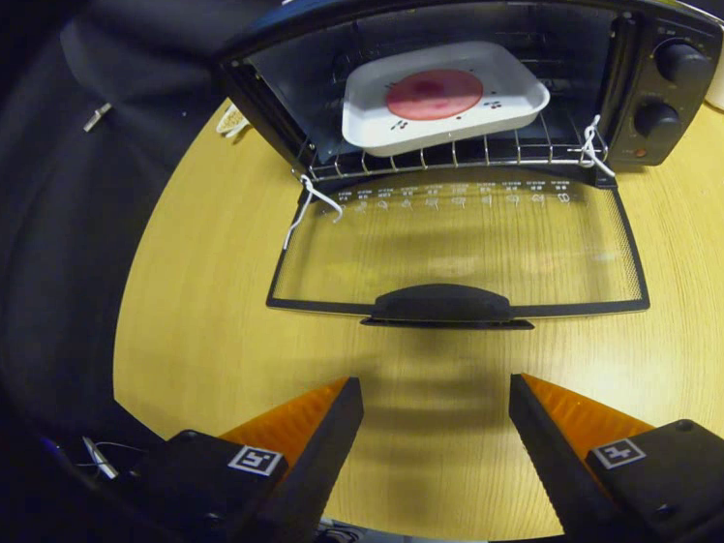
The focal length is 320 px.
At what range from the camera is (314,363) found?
0.848 ft

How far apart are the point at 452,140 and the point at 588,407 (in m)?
0.203

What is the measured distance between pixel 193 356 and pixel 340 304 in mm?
203

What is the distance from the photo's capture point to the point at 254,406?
0.881 ft

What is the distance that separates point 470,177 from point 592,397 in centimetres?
23.8

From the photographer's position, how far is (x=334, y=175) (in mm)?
269

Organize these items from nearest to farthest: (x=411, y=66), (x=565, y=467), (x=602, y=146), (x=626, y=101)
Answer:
(x=565, y=467)
(x=626, y=101)
(x=602, y=146)
(x=411, y=66)

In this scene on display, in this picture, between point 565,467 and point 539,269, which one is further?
point 539,269

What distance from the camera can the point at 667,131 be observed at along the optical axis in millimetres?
124

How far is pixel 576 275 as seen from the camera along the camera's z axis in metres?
0.202

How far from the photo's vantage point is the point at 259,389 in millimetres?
272

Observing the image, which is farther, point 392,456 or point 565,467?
point 392,456

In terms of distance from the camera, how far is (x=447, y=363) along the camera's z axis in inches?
8.64

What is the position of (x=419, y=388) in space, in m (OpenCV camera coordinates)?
(0.039, 0.101, 0.220)

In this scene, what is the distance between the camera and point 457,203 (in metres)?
0.260

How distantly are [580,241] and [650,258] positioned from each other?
67 millimetres

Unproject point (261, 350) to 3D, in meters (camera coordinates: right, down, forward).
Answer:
(-0.097, 0.085, 0.282)

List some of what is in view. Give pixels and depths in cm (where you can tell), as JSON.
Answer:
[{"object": "black toaster oven", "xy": [660, 102], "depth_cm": 11.1}, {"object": "black handle", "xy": [442, 306], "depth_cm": 22.8}, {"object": "white square tray", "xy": [442, 97], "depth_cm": 20.3}, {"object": "wire rack", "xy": [486, 153]}]
